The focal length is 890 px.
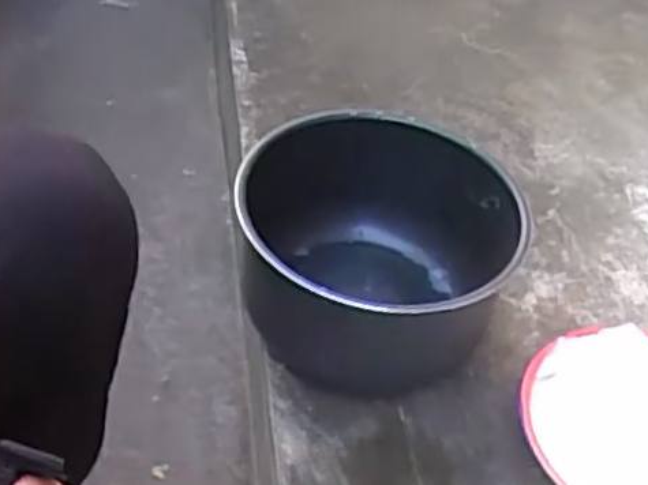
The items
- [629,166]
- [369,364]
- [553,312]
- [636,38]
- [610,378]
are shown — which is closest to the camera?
[610,378]

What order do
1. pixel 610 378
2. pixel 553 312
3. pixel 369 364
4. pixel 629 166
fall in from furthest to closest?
1. pixel 629 166
2. pixel 553 312
3. pixel 369 364
4. pixel 610 378

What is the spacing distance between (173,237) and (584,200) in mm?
465

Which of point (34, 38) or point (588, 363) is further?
point (34, 38)

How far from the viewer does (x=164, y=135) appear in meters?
1.243

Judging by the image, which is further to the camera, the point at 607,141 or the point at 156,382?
the point at 607,141

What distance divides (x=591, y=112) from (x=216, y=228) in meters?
0.479

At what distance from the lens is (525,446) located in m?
0.712

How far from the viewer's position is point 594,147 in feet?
3.468

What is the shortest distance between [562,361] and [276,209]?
0.301 m

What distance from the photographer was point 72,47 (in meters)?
1.341

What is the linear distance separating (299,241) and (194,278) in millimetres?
191

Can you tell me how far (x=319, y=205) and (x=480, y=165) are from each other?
6.23 inches

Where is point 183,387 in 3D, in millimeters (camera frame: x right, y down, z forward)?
(-145, 150, 916)

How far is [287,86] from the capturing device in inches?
41.17

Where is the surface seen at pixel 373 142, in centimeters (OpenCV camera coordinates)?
(4.4, -9.1, 81.1)

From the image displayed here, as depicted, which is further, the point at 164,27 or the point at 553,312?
the point at 164,27

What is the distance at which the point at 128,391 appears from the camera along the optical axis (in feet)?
2.916

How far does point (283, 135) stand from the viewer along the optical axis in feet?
2.655

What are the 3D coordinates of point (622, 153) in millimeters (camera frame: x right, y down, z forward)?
(350, -105, 1061)

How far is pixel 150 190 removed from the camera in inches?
41.60

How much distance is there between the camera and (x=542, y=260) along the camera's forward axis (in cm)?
89.7

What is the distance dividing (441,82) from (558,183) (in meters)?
0.218
